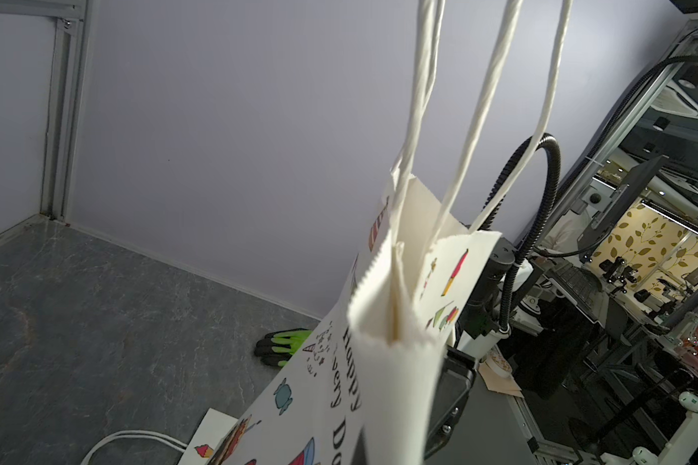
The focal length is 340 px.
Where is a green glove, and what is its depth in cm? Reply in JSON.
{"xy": [283, 344], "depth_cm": 71.0}
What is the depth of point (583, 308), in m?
0.77
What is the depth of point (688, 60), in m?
0.64
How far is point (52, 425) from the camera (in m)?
0.44
